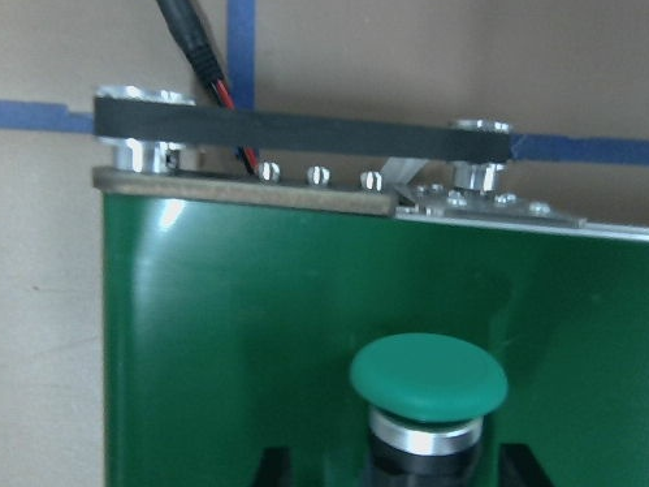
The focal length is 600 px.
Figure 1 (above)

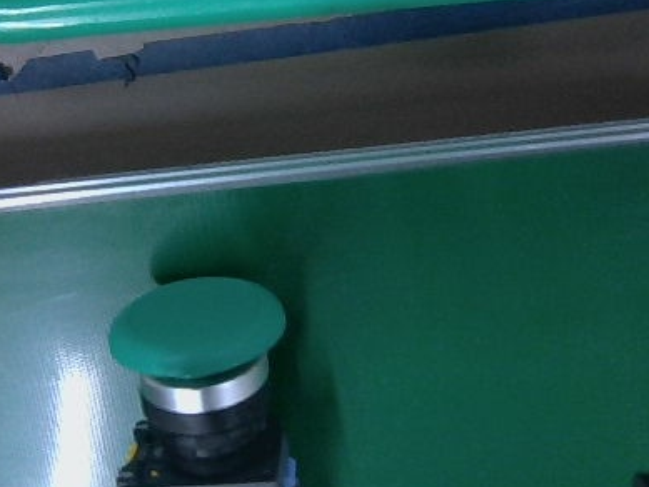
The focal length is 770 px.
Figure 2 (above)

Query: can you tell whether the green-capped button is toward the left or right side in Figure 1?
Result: right
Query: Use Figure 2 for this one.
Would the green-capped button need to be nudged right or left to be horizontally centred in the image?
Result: right
